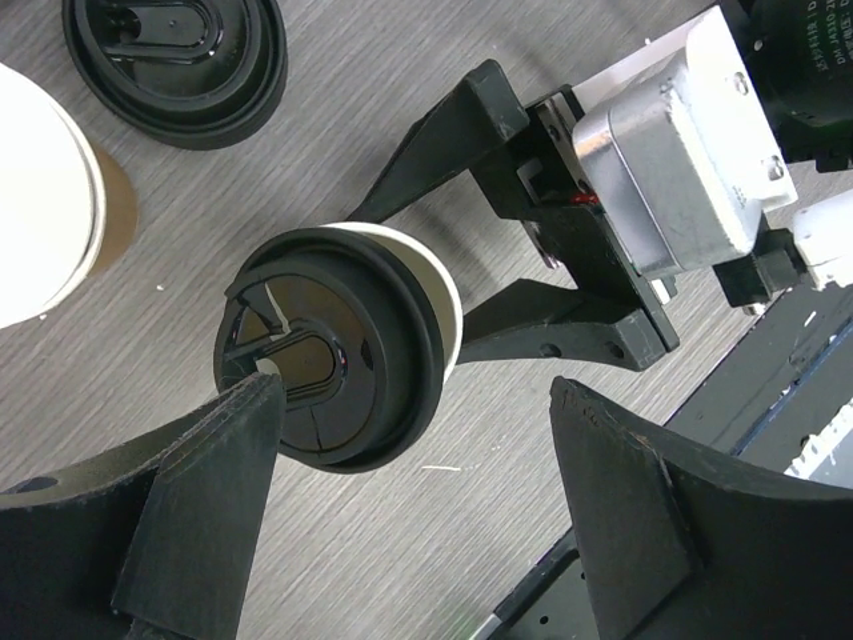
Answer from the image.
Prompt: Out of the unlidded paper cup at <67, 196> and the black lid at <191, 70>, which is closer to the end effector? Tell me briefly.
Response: Should be the unlidded paper cup.

